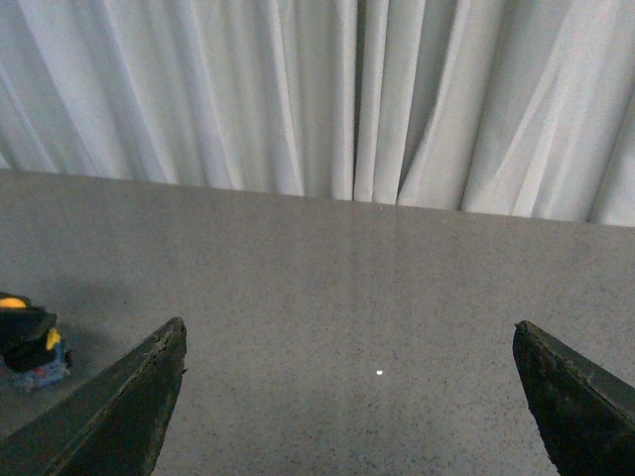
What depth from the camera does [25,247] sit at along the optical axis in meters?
0.581

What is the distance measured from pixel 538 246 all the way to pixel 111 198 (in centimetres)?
71.3

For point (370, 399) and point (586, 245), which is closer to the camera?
point (370, 399)

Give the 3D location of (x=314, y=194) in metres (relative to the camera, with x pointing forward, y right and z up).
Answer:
(0.717, -0.007, 0.087)

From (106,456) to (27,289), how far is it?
54.7 centimetres

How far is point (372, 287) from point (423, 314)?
73mm

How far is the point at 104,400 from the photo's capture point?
6.9cm

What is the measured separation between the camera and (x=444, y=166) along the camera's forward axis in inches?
24.23

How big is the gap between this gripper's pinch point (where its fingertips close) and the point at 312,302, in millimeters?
370

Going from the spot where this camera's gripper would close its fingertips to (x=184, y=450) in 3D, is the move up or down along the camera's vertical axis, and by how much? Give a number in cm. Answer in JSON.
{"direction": "down", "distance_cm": 14.7}

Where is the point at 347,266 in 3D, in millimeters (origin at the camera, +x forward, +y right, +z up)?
(527, 40, -31)

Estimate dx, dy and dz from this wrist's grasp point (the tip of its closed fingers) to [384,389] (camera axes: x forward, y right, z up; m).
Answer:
(0.263, 0.054, -0.113)

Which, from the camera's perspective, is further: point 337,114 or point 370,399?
point 337,114

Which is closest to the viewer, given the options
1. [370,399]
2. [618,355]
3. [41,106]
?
[370,399]

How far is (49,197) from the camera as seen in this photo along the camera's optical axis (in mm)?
727

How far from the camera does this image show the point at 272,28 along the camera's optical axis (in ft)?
1.792

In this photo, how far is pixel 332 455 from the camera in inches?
12.29

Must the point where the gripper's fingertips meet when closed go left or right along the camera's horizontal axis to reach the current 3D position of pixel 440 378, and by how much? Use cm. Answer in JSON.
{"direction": "right", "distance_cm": 10.7}

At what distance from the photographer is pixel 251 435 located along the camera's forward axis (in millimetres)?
328

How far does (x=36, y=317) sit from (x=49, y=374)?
0.243 ft

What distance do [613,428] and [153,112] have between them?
76.6 centimetres

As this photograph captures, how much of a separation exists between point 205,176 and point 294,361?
0.473m

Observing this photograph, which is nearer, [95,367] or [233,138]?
[95,367]

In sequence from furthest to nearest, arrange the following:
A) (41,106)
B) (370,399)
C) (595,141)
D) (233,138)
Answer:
(41,106) → (233,138) → (595,141) → (370,399)

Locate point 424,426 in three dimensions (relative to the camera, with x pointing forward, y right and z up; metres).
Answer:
(0.330, 0.089, -0.155)

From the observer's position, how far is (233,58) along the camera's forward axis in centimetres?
62.2

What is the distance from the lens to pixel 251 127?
0.678m
